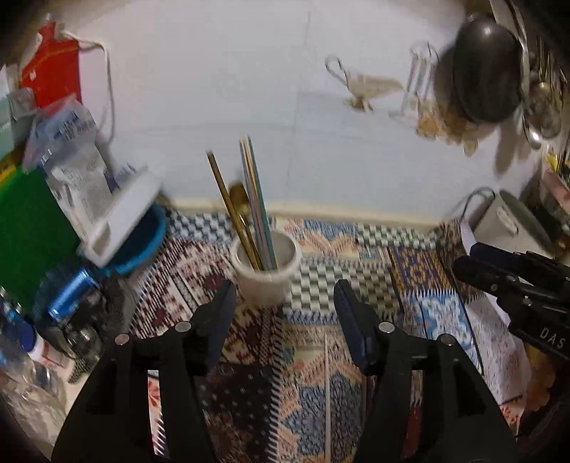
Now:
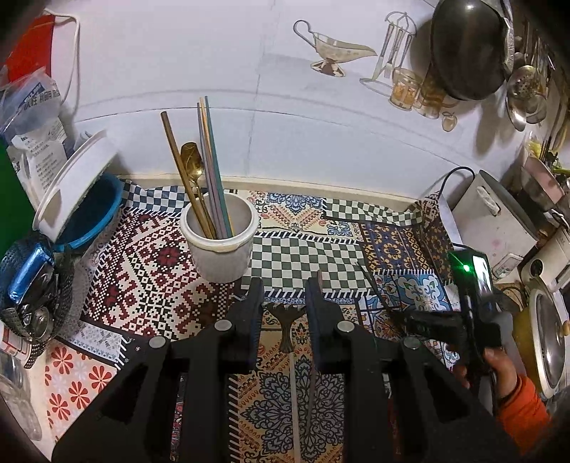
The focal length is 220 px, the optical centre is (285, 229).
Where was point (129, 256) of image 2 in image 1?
[175, 282]
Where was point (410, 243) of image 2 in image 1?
[434, 266]
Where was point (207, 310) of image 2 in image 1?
[252, 332]
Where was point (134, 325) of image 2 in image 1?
hidden
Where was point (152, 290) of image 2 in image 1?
hidden
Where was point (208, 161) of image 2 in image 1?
[253, 199]
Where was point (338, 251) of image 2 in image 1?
[369, 275]
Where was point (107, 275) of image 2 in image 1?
[153, 298]
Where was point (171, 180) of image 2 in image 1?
[213, 208]
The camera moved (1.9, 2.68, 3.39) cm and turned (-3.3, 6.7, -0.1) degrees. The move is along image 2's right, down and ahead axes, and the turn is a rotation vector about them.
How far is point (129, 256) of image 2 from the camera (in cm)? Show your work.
Same point in image 1: (175, 282)
Lens distortion: too large to triangulate
Estimated depth: about 27.5 cm
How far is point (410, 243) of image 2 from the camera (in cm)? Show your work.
Same point in image 1: (434, 266)
Lens distortion: too large to triangulate
Estimated depth: about 42.4 cm
